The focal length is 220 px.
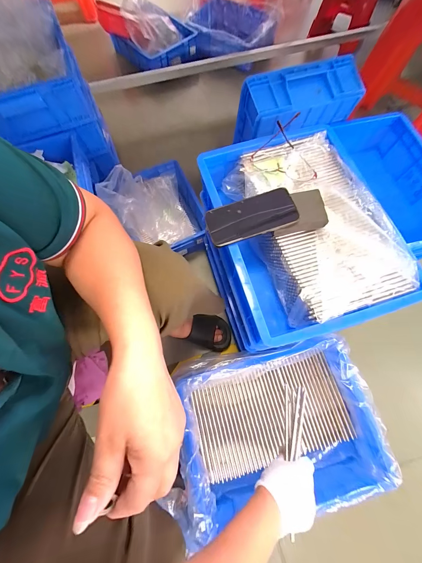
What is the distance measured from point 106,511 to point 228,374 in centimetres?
35.9

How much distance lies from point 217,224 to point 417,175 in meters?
0.621

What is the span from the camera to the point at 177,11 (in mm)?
1659

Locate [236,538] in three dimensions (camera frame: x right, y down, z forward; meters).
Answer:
(0.034, 0.339, 0.294)

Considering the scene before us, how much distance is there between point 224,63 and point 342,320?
1287mm

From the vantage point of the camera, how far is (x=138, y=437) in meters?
0.172

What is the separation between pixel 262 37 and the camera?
1227 millimetres

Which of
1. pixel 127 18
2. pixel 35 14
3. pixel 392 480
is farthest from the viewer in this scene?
pixel 127 18

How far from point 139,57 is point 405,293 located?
4.795ft

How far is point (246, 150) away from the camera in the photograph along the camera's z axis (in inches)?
19.09

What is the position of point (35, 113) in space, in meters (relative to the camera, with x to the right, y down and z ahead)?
(-0.450, -0.430, 0.570)

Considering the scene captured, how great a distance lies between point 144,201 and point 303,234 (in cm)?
54.7

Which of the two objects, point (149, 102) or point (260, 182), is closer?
point (260, 182)

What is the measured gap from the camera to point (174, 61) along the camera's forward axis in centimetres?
107.9

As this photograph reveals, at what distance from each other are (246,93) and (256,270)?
45.7 cm

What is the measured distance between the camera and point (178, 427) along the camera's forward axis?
0.652ft

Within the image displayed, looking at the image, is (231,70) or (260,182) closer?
(260,182)

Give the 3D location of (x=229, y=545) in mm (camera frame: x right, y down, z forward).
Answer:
(24, 338, 285)

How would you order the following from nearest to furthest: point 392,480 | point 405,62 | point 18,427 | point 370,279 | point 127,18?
point 18,427
point 370,279
point 392,480
point 405,62
point 127,18

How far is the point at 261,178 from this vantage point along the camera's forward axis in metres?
0.462

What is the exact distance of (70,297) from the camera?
1.071 ft

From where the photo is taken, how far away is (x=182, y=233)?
0.757 meters

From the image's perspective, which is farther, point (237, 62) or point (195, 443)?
point (237, 62)
